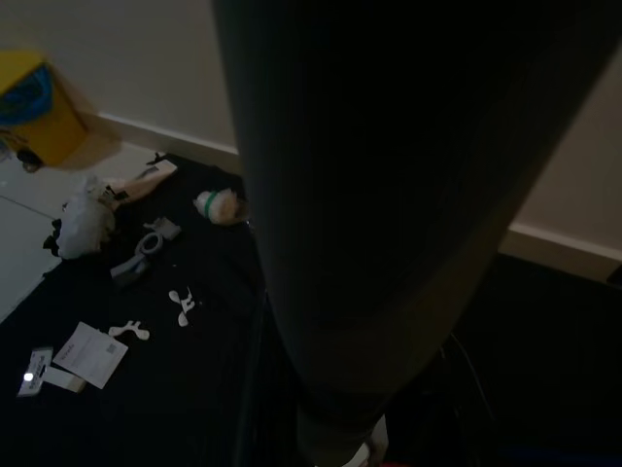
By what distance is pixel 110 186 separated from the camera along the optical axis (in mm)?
906

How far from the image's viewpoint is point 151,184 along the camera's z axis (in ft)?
3.08

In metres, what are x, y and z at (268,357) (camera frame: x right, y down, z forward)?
(-0.007, 0.021, 0.067)

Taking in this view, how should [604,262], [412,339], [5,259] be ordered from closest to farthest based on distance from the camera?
[412,339]
[604,262]
[5,259]

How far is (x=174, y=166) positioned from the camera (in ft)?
3.16

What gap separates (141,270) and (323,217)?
84.9 centimetres

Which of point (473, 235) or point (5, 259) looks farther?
point (5, 259)

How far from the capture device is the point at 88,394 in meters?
0.68

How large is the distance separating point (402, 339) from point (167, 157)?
106.6 cm

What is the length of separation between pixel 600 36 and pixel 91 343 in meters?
0.86

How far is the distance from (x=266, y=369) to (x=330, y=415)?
19 millimetres

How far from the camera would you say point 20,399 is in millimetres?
691

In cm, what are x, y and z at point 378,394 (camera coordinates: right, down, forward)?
(1.2, 2.9, 7.1)

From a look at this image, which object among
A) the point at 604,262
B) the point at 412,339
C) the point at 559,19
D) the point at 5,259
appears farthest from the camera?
the point at 5,259

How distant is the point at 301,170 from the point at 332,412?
0.05m

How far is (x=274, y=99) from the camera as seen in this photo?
0.134 feet

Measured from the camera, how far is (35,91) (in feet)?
3.13

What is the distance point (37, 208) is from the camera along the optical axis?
3.193 feet

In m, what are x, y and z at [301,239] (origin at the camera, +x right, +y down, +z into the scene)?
(-0.001, 0.001, 0.051)

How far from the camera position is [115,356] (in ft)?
2.35

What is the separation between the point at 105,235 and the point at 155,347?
29.4cm

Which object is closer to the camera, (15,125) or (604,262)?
(604,262)

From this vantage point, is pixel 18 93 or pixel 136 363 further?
pixel 18 93
